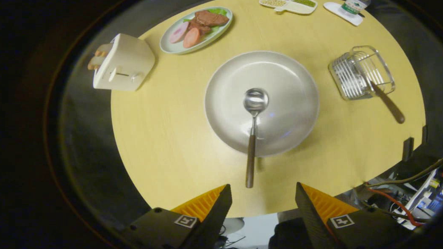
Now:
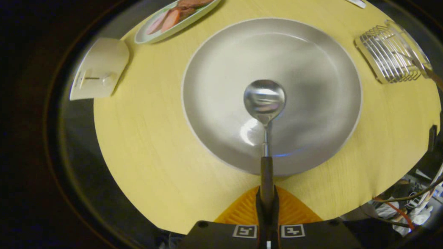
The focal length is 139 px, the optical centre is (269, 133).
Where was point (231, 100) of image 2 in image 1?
[233, 107]
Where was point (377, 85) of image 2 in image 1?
[340, 100]
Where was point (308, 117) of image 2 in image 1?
[280, 122]
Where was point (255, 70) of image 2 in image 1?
[250, 89]
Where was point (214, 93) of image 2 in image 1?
[223, 102]
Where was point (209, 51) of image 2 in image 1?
[221, 74]
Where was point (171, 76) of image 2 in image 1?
[193, 85]
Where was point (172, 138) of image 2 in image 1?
[190, 127]
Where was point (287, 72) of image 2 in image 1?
[270, 92]
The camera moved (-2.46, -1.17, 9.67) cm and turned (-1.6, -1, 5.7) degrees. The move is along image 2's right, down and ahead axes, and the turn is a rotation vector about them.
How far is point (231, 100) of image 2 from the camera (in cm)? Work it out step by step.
Match in image 1: (233, 107)
Lens distortion: too large to triangulate
Depth by eye ≈ 15.2 cm
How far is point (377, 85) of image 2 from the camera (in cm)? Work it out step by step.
Match in image 1: (340, 100)
Lens distortion: too large to triangulate
Depth by eye ≈ 16.1 cm
